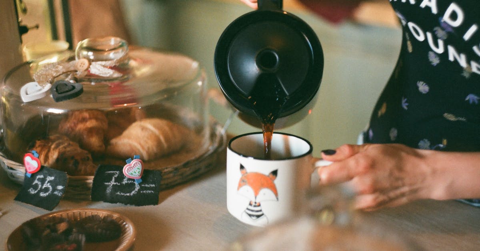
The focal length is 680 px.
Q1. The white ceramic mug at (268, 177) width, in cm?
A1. 9.9 centimeters.

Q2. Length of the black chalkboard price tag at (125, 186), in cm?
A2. 7.7 centimeters.

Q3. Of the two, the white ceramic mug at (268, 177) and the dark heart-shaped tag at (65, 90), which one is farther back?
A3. The dark heart-shaped tag.

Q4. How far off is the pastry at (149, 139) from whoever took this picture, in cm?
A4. 83.9 centimeters.

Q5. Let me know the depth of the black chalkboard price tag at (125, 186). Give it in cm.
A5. 78.2 centimeters.

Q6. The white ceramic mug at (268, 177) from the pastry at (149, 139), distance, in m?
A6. 0.217 meters.

